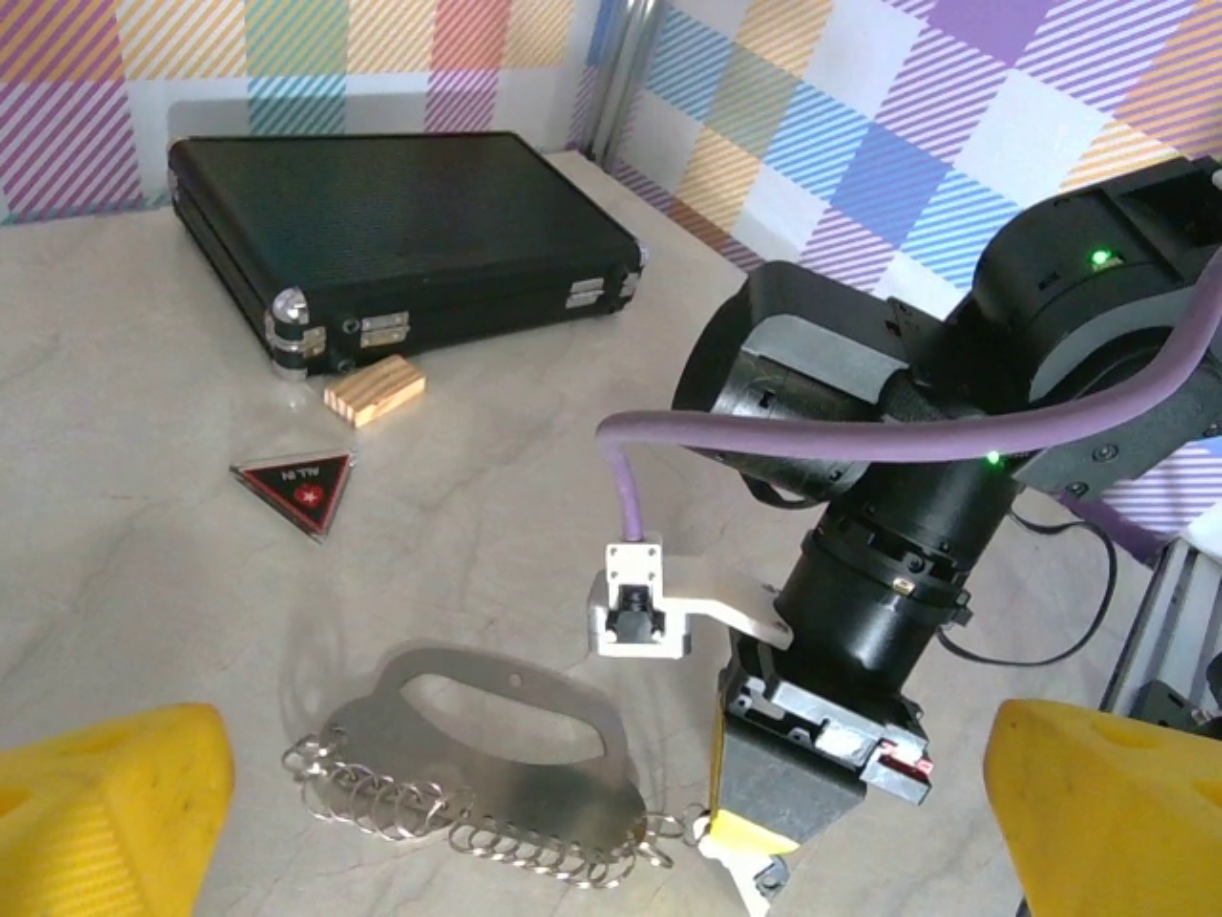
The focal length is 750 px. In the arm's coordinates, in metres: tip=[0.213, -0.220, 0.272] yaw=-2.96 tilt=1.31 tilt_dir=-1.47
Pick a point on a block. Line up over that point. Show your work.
Block: at (373, 388)
Going straight down, the gripper lands: below the image
Offset right in the image ≈ -0.081 m
Offset up in the image ≈ 0.340 m
Image right, in the arm's axes = (cos(yaw), sin(yaw)) = (cos(-2.96), sin(-2.96)) = (-0.984, -0.181)
Image up, in the arm's axes = (-sin(yaw), cos(yaw)) = (0.181, -0.984)
Move = offset right × image right + offset up × image up = -0.081 × (-0.984, -0.181) + 0.340 × (0.181, -0.984) = (0.141, -0.320) m
Target = tip + move = (0.213, -0.220) + (0.141, -0.320) = (0.354, -0.540) m
Distance to move = √(0.141² + (-0.320)²) = 0.350 m
Already lined up (within 0.02 m)? 0.350 ≥ 0.02, so no
